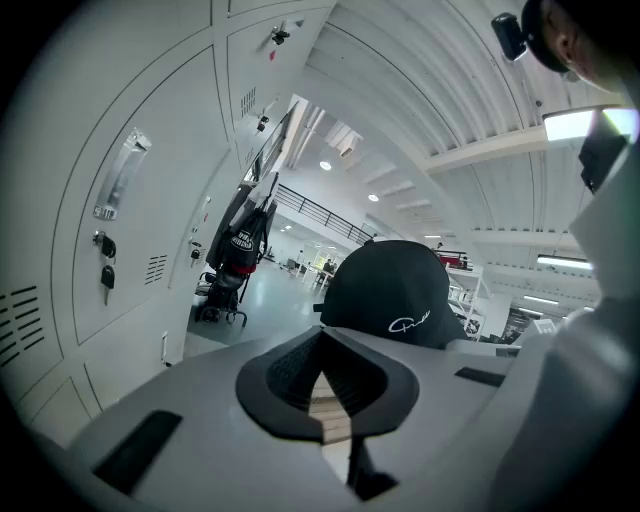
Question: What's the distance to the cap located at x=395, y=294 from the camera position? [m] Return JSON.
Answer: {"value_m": 0.155}

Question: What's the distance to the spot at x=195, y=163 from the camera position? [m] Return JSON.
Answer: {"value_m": 0.227}

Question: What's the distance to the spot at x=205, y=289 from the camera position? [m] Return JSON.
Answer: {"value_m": 1.329}

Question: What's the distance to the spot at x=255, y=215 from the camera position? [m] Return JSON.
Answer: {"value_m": 1.149}

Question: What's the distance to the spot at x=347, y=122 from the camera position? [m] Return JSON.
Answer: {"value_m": 1.288}

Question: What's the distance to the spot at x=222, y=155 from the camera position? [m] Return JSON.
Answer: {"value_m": 0.318}

